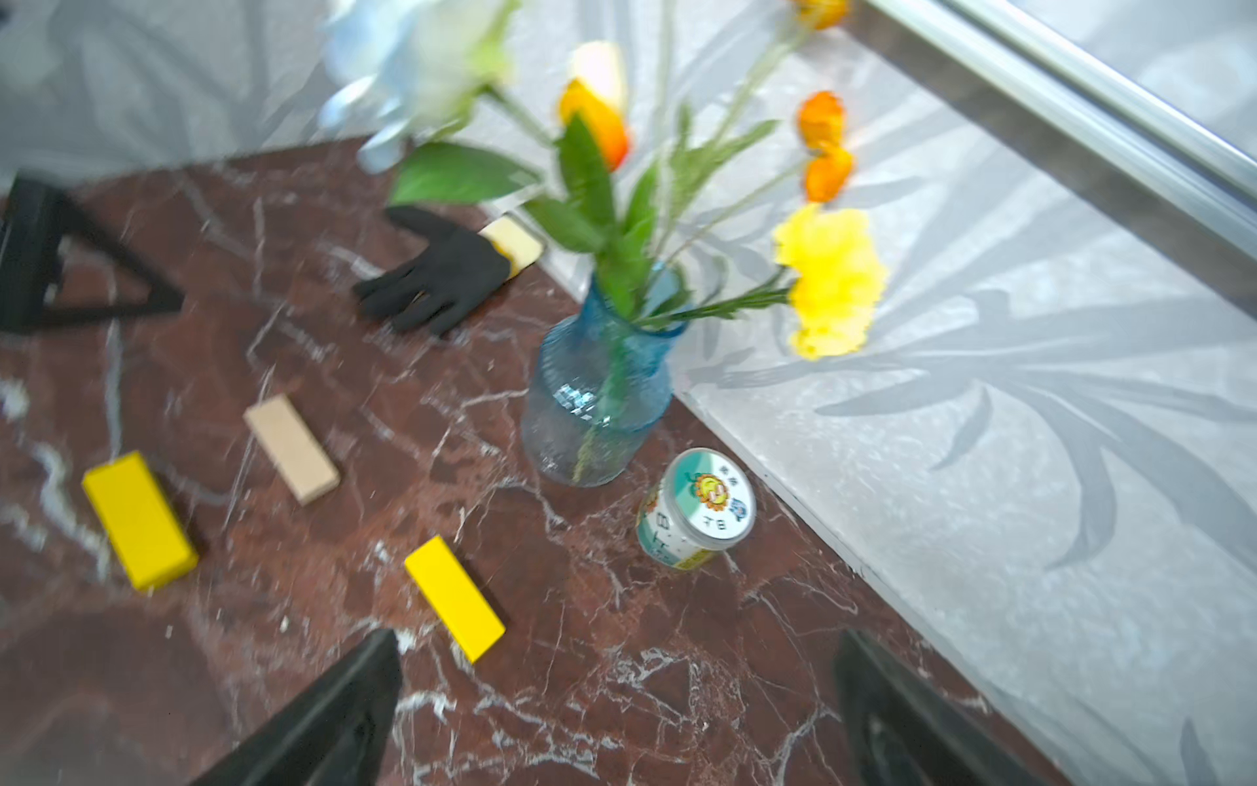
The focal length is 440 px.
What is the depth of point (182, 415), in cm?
36.3
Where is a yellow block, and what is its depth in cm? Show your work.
Position in the image: (154, 552)
Edge pixels: (109, 464), (170, 580)
Apparent size = √((170 − 109)² + (580 − 464)²) = 131 px
Physical size ≈ 9.6 cm
Distance = focal length × physical size ÷ apparent size = 440 × 9.6 ÷ 131 = 32.2 cm
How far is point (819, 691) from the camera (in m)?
0.41
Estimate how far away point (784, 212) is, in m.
0.42
